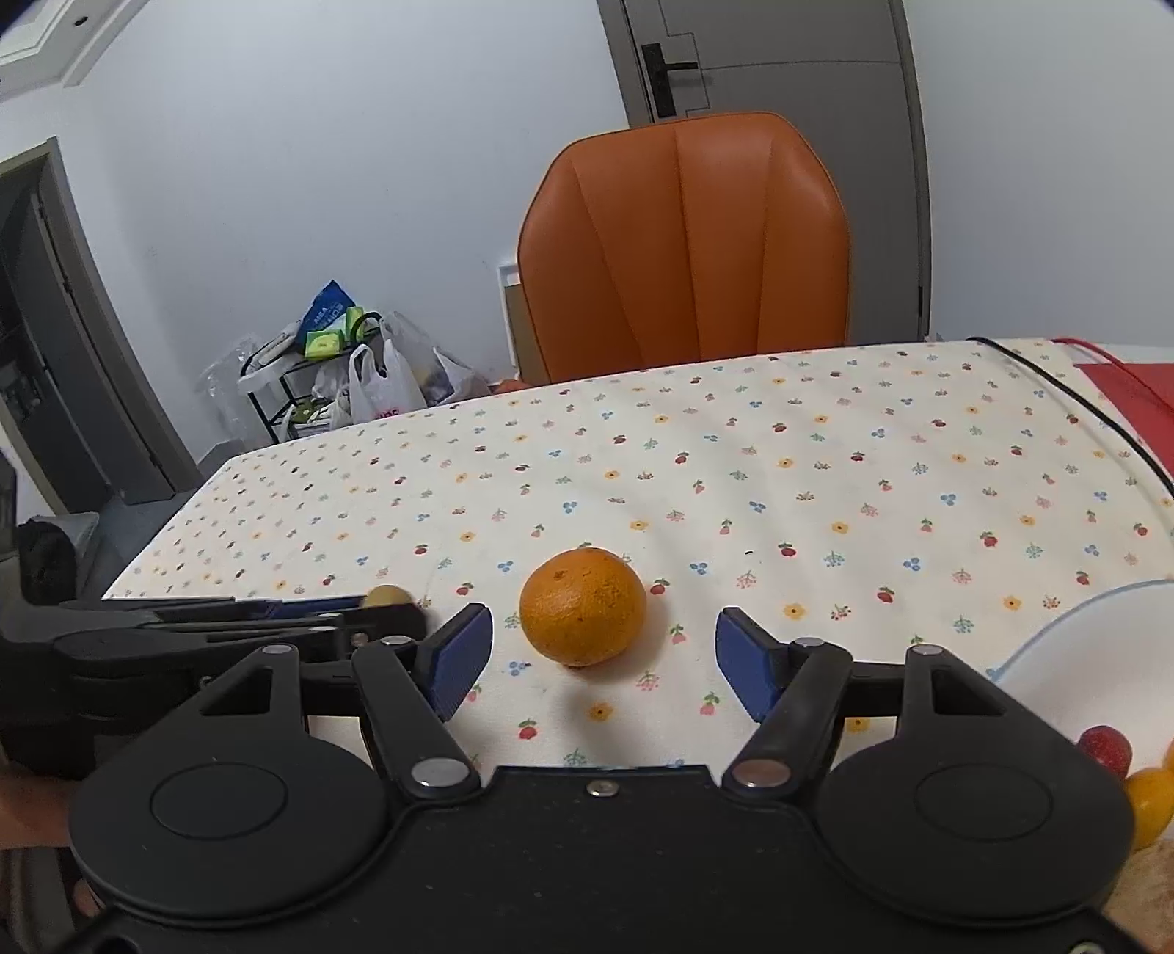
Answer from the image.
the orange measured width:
4.4 cm
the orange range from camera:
17.7 cm
